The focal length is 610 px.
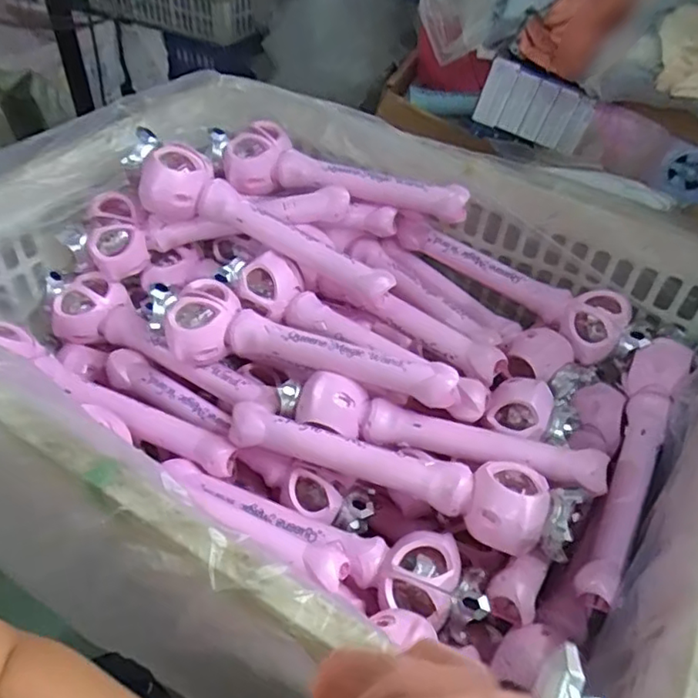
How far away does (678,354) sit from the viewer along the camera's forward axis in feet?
2.321

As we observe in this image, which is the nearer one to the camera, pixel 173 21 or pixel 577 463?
pixel 577 463

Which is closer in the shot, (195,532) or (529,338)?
(195,532)

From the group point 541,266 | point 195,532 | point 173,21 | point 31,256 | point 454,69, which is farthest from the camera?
point 173,21

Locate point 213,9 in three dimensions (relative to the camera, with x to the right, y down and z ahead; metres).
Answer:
(-0.409, -1.026, 1.836)

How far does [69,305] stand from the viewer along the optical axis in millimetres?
753

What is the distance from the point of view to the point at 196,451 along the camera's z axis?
0.675 meters

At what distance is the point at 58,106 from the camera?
53.10 inches

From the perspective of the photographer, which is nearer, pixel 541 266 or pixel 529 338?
pixel 529 338

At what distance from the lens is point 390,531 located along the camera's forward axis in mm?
692

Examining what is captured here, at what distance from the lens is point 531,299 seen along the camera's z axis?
812mm

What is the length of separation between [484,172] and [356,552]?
1.678 feet

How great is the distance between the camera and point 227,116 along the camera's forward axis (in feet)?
2.857

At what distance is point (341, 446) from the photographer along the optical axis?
64.0 cm

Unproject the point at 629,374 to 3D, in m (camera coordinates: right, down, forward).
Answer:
(0.341, 0.031, 0.739)

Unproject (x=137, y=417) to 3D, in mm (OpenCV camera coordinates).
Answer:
(-236, 76, 678)

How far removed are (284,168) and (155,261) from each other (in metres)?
0.214

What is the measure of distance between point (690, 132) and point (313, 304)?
1.599 ft

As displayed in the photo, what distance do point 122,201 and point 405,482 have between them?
1.646 ft

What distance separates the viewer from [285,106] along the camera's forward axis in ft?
2.885

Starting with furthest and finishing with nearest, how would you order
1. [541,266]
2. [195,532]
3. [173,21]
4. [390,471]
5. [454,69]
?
[173,21]
[454,69]
[541,266]
[390,471]
[195,532]

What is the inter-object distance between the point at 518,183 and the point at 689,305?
0.260 metres

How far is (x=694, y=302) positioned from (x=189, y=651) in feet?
2.228
